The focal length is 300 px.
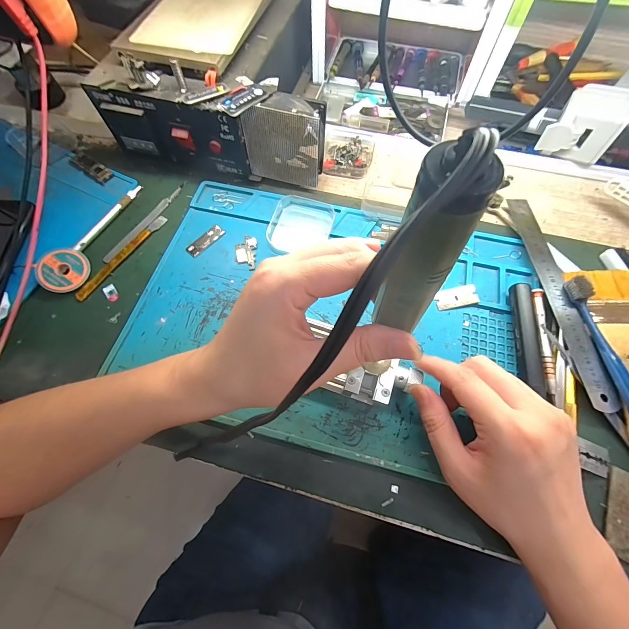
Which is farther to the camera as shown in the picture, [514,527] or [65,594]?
[65,594]

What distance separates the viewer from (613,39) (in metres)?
0.385

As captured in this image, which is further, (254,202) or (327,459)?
(254,202)

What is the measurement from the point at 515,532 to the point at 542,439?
5.9 centimetres

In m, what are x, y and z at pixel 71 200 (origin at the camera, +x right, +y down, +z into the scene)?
(-0.273, -0.129, 0.335)

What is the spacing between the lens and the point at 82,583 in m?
0.816

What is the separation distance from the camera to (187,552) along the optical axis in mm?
428

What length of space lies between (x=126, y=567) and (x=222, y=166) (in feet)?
3.673

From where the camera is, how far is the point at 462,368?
209 millimetres

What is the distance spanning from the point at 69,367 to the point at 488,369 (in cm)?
34.9

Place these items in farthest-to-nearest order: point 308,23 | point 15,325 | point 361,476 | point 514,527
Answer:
1. point 308,23
2. point 15,325
3. point 361,476
4. point 514,527

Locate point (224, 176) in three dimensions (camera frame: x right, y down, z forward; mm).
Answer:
(-105, -160, 346)

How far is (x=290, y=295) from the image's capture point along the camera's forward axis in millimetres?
143

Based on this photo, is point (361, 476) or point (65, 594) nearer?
point (361, 476)

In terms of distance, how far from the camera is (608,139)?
1.013 feet

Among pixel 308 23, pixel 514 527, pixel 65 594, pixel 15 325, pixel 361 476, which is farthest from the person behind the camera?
pixel 65 594

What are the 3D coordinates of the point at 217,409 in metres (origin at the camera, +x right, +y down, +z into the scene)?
(-0.055, 0.053, 0.167)

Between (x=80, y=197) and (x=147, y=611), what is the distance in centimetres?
52.4

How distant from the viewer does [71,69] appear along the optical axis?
38.6 centimetres

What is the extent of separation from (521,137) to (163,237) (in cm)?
44.1

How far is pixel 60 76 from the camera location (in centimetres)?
37.0

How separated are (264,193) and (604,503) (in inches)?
16.07

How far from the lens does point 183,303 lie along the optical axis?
0.291 metres
